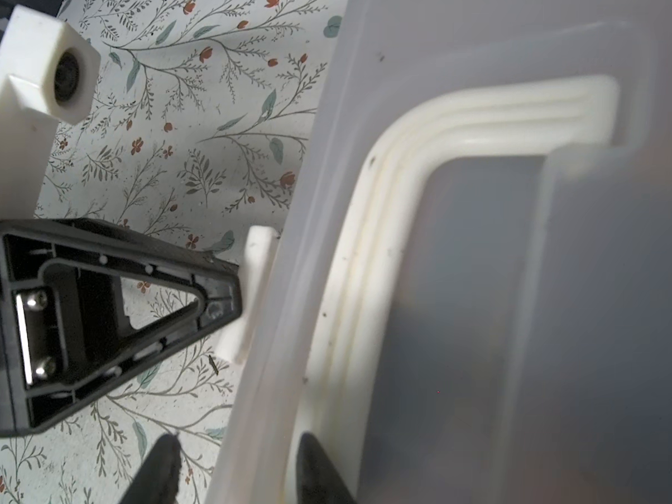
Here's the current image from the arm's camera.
The spot at pixel (373,285): more than 7 cm from the lens or not? Yes
what is distance between the spot at pixel (149,499) and the spot at pixel (217,414)
Measure in centimetres. Leave out the unit. 18.4
Judging from the image, how far is the spot at pixel (373,285) from the spot at pixel (191,286), in centimetres? Leave out the unit. 6.2
